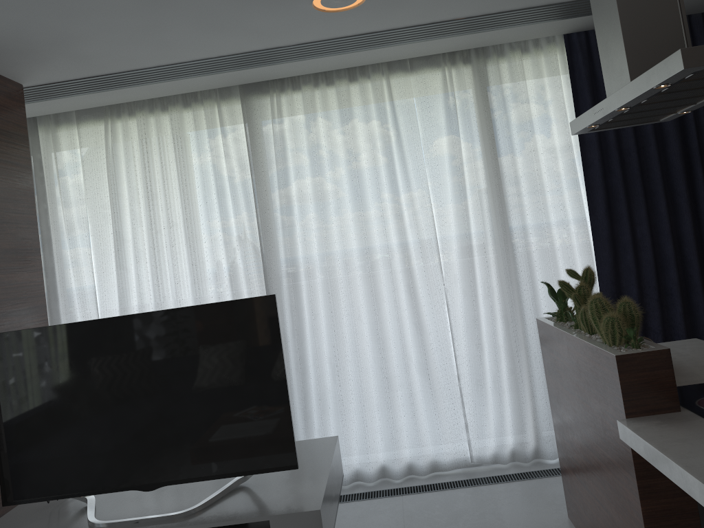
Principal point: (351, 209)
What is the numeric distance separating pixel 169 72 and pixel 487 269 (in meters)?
2.20

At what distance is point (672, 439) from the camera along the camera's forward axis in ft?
5.68

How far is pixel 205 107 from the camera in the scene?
3900 mm

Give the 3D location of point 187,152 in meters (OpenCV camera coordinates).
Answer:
(-1.06, -0.37, 3.93)

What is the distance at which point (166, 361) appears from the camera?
2.49 metres

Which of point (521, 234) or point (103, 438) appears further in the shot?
point (521, 234)

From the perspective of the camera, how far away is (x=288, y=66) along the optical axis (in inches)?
141

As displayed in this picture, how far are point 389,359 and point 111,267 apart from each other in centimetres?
188

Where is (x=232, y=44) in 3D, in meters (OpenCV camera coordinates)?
(-0.61, -0.85, 3.11)

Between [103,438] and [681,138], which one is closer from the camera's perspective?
[103,438]

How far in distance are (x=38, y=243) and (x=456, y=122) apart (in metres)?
2.47

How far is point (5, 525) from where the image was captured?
2.50 m

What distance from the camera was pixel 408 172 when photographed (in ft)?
12.5

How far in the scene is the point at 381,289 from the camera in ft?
12.5

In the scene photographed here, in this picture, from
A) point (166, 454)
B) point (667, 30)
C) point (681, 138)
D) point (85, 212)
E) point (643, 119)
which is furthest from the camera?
point (85, 212)

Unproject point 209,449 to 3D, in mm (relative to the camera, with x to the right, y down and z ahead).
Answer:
(-577, 968, 2455)

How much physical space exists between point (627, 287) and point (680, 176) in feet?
2.40

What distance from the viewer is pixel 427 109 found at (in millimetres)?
3829

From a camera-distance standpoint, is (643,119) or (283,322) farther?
(283,322)

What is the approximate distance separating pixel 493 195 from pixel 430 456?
165 centimetres

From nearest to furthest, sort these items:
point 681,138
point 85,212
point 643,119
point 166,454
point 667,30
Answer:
point 667,30, point 166,454, point 643,119, point 681,138, point 85,212

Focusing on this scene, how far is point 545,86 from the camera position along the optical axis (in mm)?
3814

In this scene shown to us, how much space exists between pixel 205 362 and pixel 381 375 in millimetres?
1521
